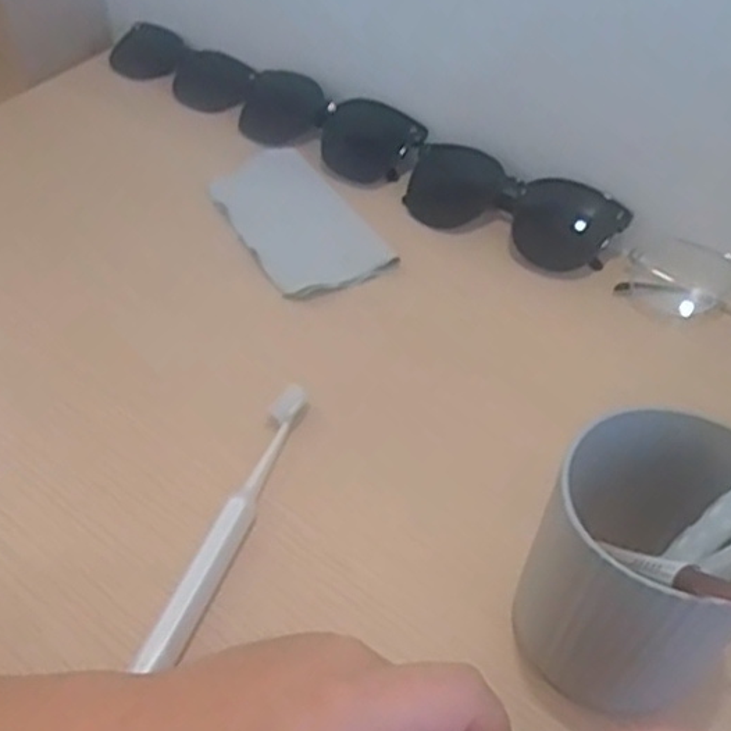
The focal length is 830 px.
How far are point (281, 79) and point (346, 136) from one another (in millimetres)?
71

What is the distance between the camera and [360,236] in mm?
532

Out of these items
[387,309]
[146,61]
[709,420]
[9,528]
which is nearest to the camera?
[709,420]

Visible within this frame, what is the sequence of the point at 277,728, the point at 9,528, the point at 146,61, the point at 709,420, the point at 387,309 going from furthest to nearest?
the point at 146,61
the point at 387,309
the point at 9,528
the point at 709,420
the point at 277,728

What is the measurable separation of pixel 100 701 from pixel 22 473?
191 millimetres

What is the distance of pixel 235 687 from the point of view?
0.804 ft

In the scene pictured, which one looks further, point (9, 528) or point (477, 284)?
point (477, 284)

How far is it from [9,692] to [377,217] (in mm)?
371

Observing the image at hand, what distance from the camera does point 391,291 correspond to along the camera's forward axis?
0.509 m

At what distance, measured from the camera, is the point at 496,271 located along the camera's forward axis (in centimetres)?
52.5

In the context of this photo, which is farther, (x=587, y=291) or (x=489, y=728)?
(x=587, y=291)

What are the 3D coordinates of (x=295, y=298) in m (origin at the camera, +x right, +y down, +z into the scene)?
(-0.042, -0.040, 0.497)

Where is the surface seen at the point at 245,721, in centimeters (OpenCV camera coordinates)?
(-3.5, 10.4, 23.3)

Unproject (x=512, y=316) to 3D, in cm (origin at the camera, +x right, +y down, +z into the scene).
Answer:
(8.8, -2.9, 50.9)

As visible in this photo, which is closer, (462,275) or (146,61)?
(462,275)

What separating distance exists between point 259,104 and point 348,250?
16.0cm

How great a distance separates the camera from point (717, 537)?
0.307 m

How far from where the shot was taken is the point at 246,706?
0.779 feet

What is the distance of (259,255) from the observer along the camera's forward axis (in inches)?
20.16

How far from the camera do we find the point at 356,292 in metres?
0.507

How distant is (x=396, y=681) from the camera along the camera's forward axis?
23.9cm

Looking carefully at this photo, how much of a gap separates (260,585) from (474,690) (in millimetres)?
155

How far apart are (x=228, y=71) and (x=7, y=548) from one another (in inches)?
15.64
